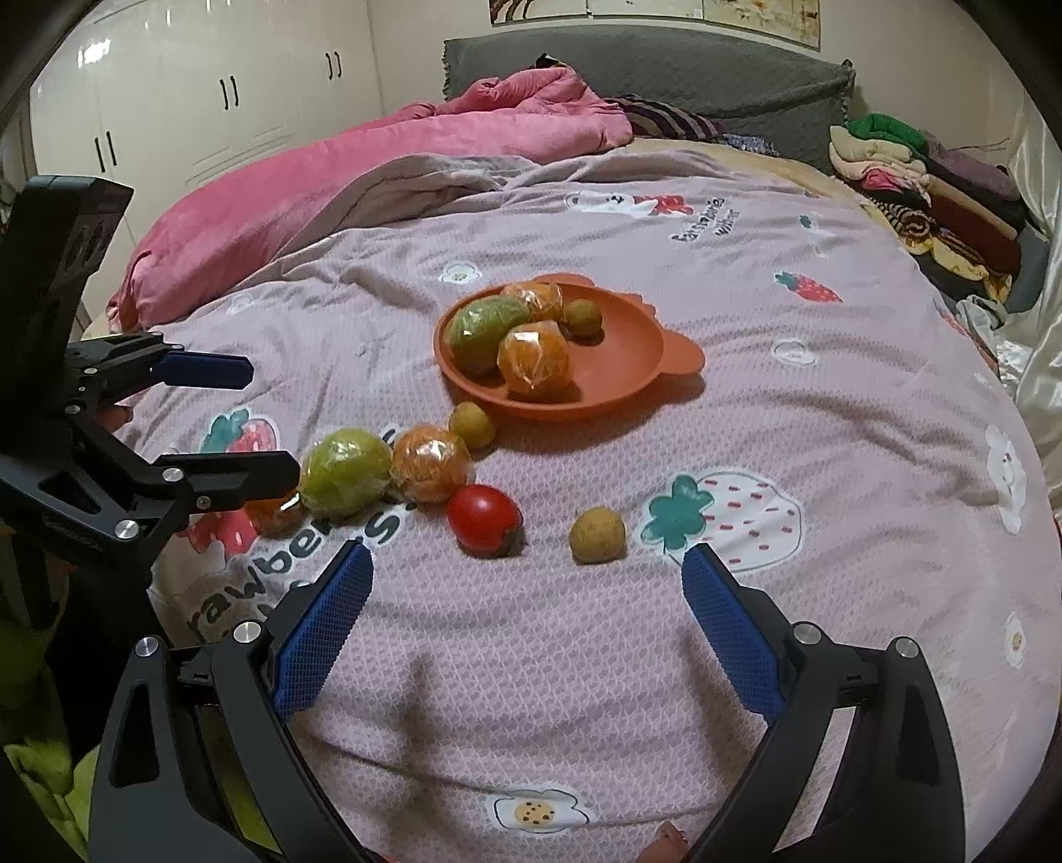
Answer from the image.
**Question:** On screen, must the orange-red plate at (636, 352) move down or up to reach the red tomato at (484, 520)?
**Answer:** down

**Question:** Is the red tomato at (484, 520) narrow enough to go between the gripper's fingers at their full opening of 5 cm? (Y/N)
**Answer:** Y.

